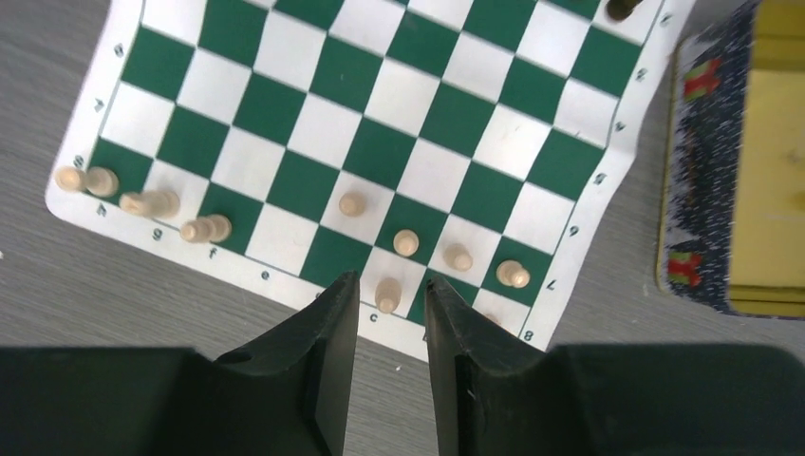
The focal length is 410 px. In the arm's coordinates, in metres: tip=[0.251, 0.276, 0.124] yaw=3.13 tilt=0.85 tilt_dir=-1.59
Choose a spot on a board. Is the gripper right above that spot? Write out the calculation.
Board: at (457, 106)
Where the gripper would land: (389, 256)
Gap right in the picture ≈ 0.042 m
Gap up in the picture ≈ 0.094 m
Picture right, in the arm's axes = (cos(yaw), sin(yaw)) = (cos(3.13), sin(3.13)) = (-1.000, 0.012)
Picture up, in the arm's axes = (-sin(yaw), cos(yaw)) = (-0.012, -1.000)
Move = gap right × picture right + gap up × picture up = 0.042 × (-1.000, 0.012) + 0.094 × (-0.012, -1.000) = (-0.043, -0.093) m
New position = tip + move = (0.251, 0.276) + (-0.043, -0.093) = (0.208, 0.183) m
Distance to move = √((-0.043)² + (-0.093)²) = 0.102 m
Lined up (within 0.02 m)? 0.102 ≥ 0.02, so no
